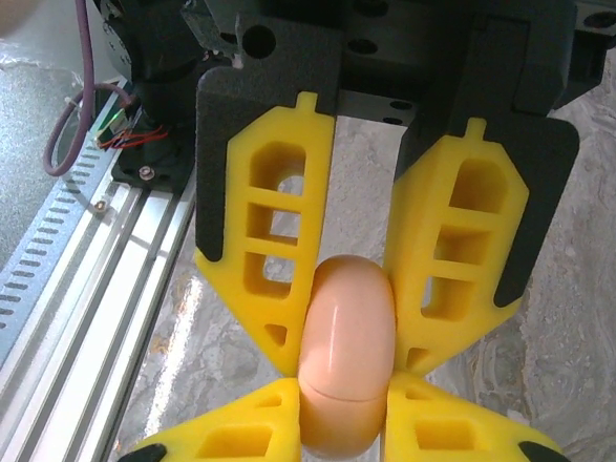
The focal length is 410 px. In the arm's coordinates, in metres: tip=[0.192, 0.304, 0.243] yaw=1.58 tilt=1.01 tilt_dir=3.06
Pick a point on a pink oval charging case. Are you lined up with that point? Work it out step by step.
Pink oval charging case: at (346, 359)
Spot straight below the gripper: (342, 399)
Gap right in the picture: about -0.002 m
Gap up in the picture: about 0.004 m
Picture right, in the arm's axes = (cos(yaw), sin(yaw)) = (cos(1.58), sin(1.58)) = (-0.009, 1.000)
Picture up, in the arm's axes = (-sin(yaw), cos(yaw)) = (-1.000, -0.009)
Move = gap right * picture right + gap up * picture up = -0.002 * (-0.009, 1.000) + 0.004 * (-1.000, -0.009) = (-0.004, -0.002) m
New position = tip + move = (0.192, 0.304) + (-0.004, -0.002) = (0.188, 0.302) m
Length of the move = sqrt((-0.004)^2 + (-0.002)^2) = 0.004 m
Lined up (within 0.02 m)? 0.004 < 0.02, so yes
